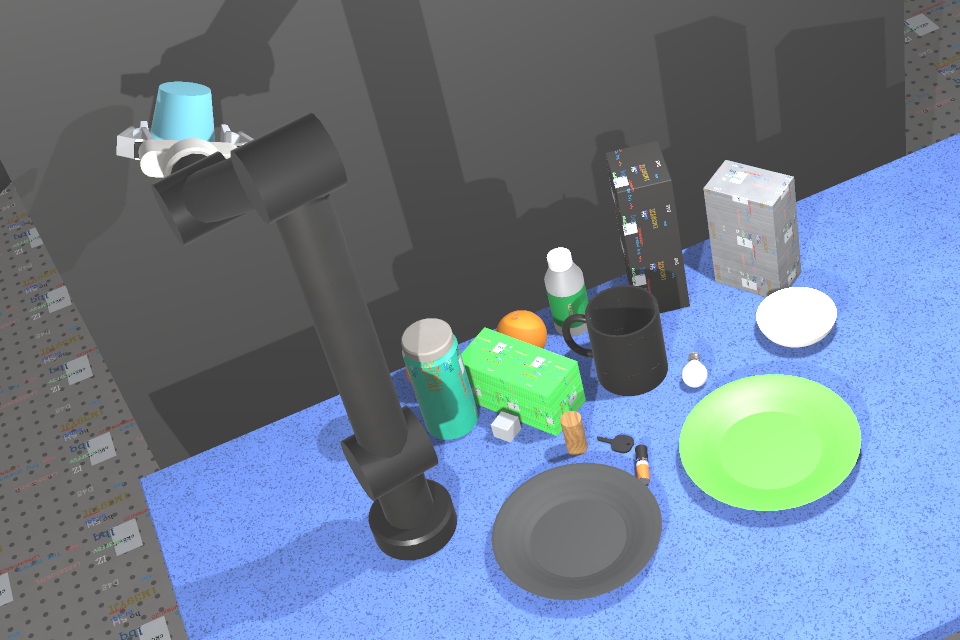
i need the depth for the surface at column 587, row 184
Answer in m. About 2.42 metres
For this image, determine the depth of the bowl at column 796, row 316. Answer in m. About 1.96 metres
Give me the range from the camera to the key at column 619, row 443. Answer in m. About 1.87 metres
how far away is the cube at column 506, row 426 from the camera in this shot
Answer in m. About 1.89 metres
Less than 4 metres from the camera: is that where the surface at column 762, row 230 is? Yes
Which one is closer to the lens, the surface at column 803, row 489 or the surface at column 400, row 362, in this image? The surface at column 803, row 489
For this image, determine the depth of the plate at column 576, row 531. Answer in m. About 1.79 metres
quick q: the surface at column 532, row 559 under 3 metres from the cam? Yes
